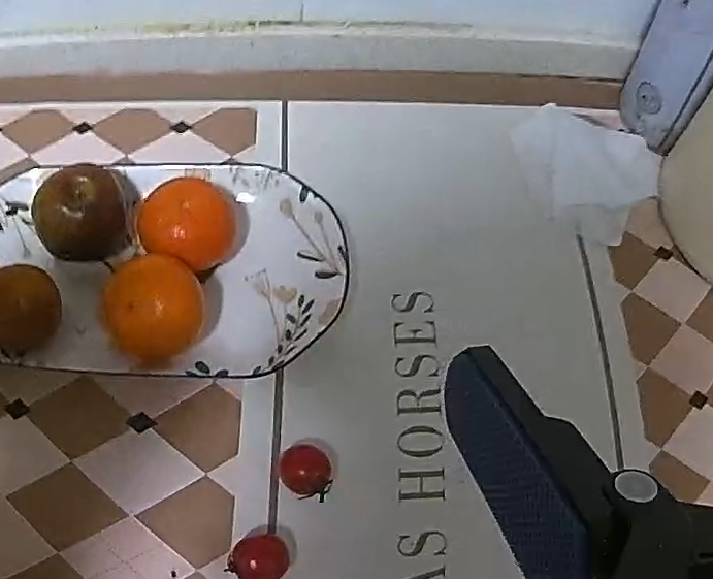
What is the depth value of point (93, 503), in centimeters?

approx. 34.3 centimeters

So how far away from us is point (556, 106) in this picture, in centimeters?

approx. 50.0 centimeters

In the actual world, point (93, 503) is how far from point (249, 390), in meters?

approx. 0.118 meters

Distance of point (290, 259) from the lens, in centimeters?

approx. 42.4 centimeters

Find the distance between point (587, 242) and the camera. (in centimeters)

approx. 46.4 centimeters

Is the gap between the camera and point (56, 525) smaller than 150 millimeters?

no

